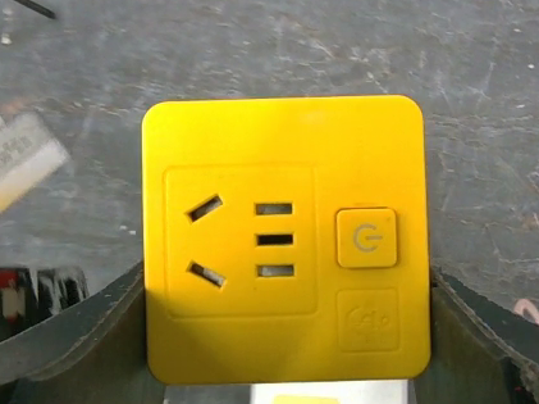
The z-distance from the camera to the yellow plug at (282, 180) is 12 centimetres.
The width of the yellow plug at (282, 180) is 6 centimetres.
